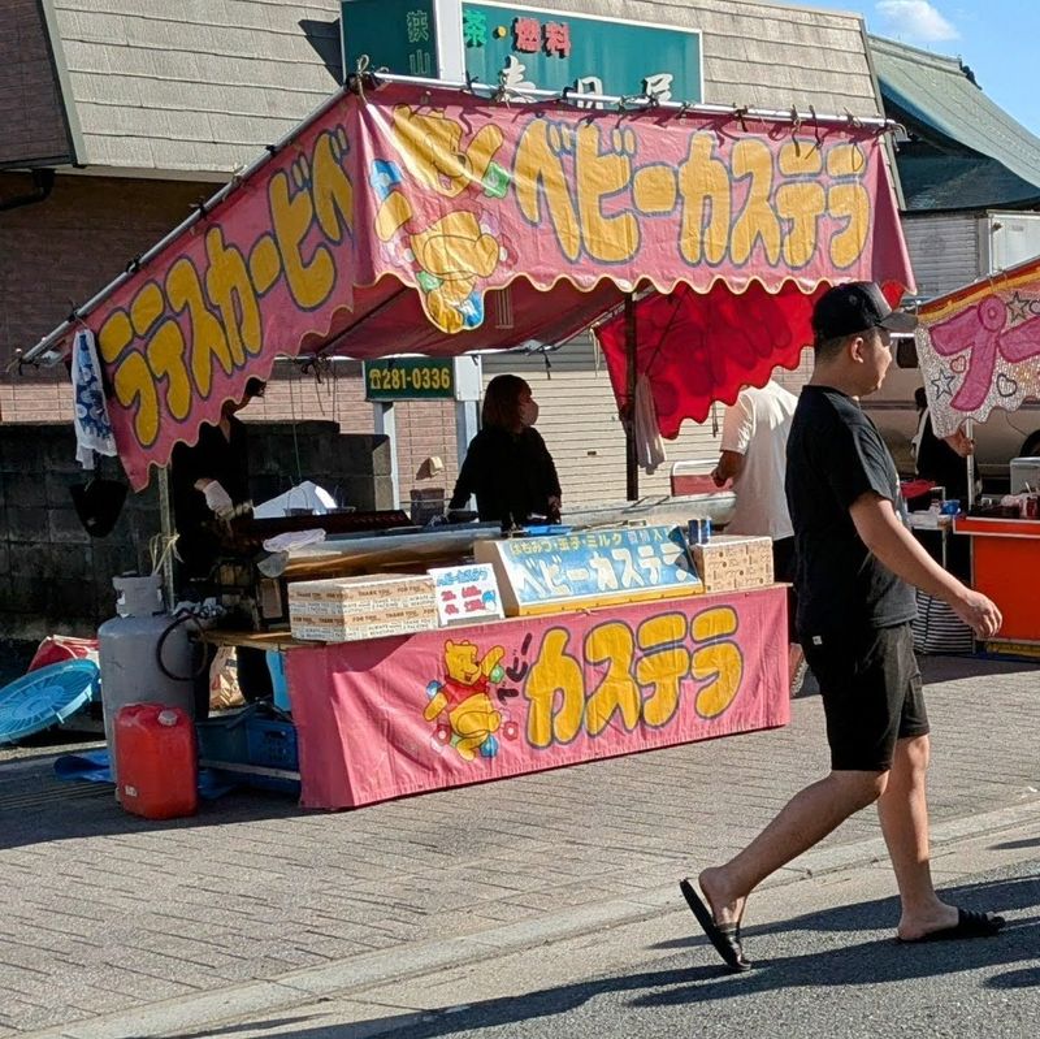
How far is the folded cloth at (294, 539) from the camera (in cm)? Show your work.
Endpoints: (262, 545), (326, 536)
True span ≈ 28.5 cm
Span in the image = sqrt((326 - 262)^2 + (545 - 536)^2) = 65 px
Focal length ≈ 1880 px
Distance from the camera = focal length * true span / span in the image = 1880 * 28.5 / 65 = 824.3 cm
